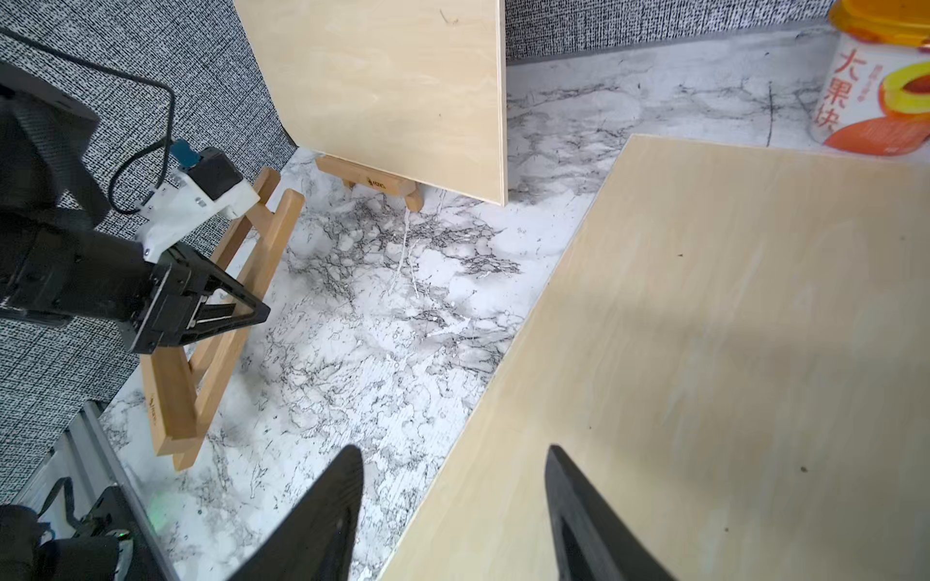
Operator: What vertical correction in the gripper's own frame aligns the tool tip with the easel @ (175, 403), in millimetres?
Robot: Down by 136 mm
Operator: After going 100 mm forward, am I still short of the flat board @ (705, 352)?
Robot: Yes
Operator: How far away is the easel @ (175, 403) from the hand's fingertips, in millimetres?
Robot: 326 mm
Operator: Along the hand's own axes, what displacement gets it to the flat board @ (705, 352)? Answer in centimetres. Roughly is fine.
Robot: Right by 18 cm, down by 6 cm, forward by 13 cm
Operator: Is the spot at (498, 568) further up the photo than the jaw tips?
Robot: No
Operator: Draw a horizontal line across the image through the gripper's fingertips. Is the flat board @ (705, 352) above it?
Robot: Yes
